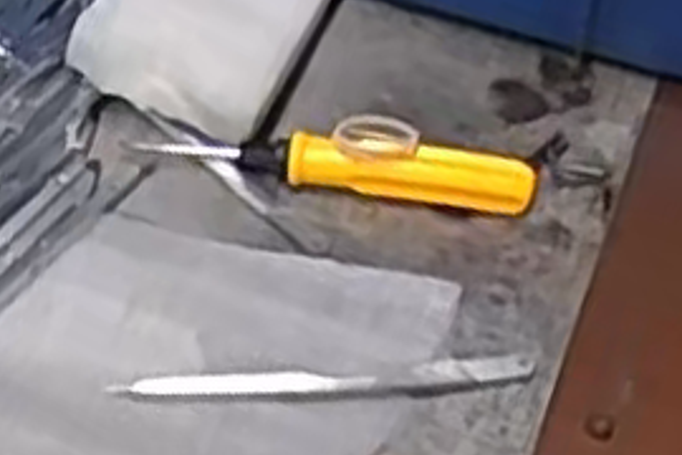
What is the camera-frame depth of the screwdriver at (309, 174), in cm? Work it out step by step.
Opposite edges: (137, 143), (535, 198)
Actual span across the view ≈ 11.7 cm
Apparent span = √((535 - 137)² + (198 - 143)²) = 402 px
Focal length ≈ 1600 px
Depth = focal length · actual span / apparent span = 1600 · 11.7 / 402 = 46.6 cm
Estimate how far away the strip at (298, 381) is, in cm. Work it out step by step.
Opposite edges: (117, 394), (535, 370)
Actual span across the view ≈ 10.9 cm
Apparent span = √((535 - 117)² + (394 - 370)²) = 419 px
Depth = focal length · actual span / apparent span = 1600 · 10.9 / 419 = 41.6 cm
